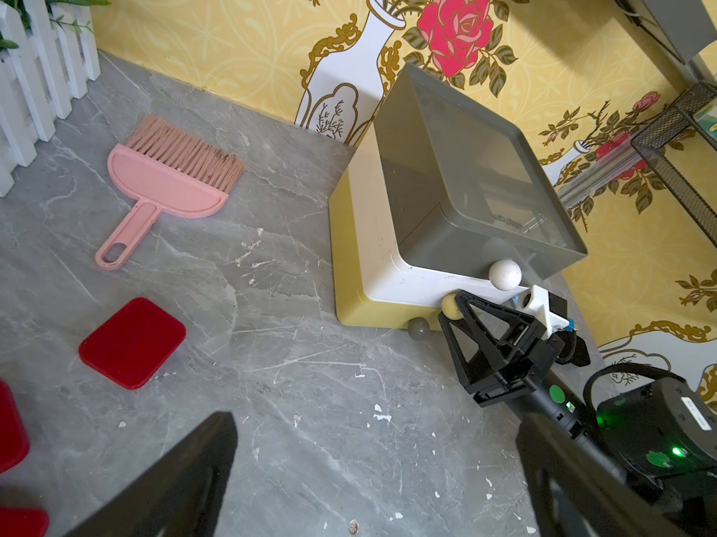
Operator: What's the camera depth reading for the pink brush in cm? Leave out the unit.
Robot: 35.6
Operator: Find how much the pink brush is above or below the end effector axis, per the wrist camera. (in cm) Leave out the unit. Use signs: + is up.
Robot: 1.3
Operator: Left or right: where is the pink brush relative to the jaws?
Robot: left
